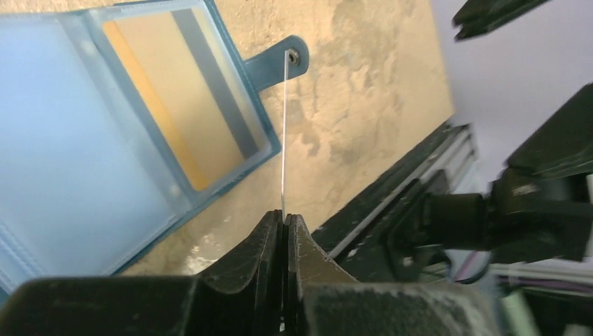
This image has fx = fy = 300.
Q1. How far is the surface at [115, 76] from the tan credit card @ [185, 105]?
A1. ~33 mm

Q2. Any idea how far the surface at [411, 69] is from the surface at [211, 156]?
A2. ~337 mm

Q3. How much farther from the camera is the surface at [411, 69] than the surface at [211, 156]?
A3. ~241 mm

Q4. how far is the surface at [169, 60] from the card holder @ [77, 140] in real life
A4. ~58 mm

Q5. What depth does the camera see the tan credit card @ [185, 105] at?
A5. ~154 mm

Q6. How far does the surface at [31, 302] sit from the surface at [179, 109]?
A6. ~133 mm

